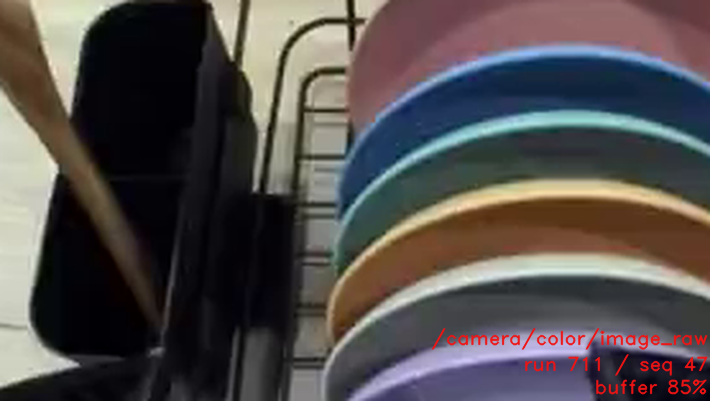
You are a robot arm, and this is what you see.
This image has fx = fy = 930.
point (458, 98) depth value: 0.339 m
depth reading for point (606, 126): 0.310 m
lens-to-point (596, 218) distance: 0.304 m
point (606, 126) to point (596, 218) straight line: 0.031 m
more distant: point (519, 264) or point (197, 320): point (197, 320)
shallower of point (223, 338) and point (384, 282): point (384, 282)
